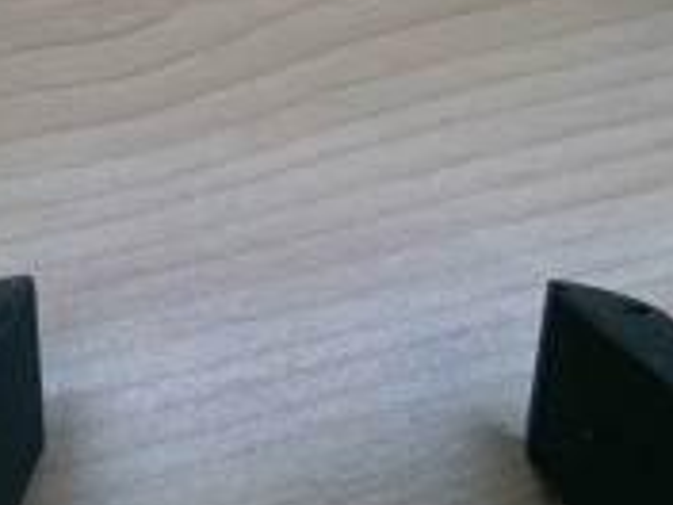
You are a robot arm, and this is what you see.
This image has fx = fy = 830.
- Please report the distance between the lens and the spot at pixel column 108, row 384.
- 111 mm
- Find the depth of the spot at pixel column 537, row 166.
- 140 mm
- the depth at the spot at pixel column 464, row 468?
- 112 mm
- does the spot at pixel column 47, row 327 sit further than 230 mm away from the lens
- no
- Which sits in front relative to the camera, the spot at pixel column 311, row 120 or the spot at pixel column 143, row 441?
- the spot at pixel column 143, row 441
